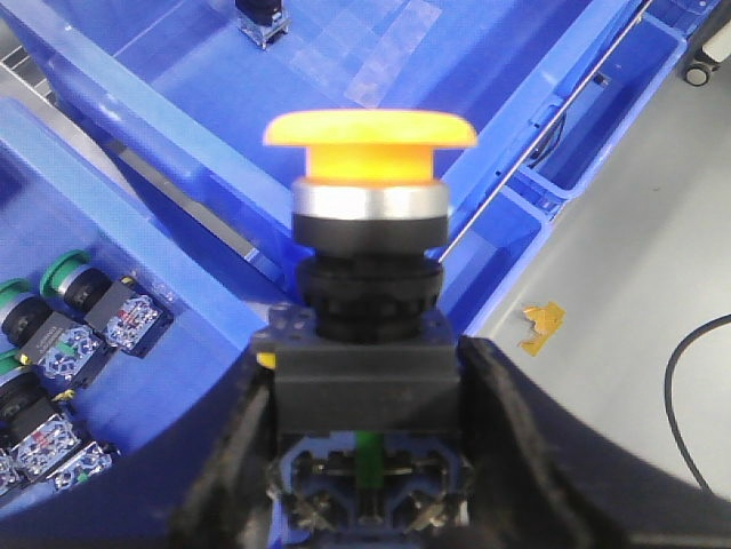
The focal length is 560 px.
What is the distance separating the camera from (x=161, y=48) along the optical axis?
46.1cm

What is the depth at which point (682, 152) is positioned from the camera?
1044 millimetres

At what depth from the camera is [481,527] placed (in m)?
0.096

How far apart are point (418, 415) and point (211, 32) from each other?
45.1 centimetres

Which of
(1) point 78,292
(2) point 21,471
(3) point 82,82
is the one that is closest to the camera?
(3) point 82,82

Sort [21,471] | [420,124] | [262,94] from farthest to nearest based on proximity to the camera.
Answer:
[262,94], [21,471], [420,124]

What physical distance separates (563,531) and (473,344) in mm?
51

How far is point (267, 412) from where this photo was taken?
0.100 metres

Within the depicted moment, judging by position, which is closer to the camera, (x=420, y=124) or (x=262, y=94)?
(x=420, y=124)

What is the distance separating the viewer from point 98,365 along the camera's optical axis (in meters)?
0.362

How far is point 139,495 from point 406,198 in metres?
0.060

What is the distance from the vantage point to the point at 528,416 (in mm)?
84

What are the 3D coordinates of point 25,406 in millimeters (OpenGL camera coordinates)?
(-201, -93, -333)

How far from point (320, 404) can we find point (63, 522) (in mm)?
49

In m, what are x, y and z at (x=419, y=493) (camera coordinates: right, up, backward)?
(0.010, -0.045, -0.103)

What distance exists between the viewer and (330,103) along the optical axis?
468 mm

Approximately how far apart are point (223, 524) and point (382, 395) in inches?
1.38

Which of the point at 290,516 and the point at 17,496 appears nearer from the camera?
the point at 290,516

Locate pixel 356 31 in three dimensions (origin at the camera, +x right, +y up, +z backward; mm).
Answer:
(-8, 192, -497)

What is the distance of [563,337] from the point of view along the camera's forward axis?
0.982m

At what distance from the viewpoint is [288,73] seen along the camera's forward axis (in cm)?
47.3

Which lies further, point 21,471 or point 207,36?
point 207,36

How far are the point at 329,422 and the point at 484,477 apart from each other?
0.028 m
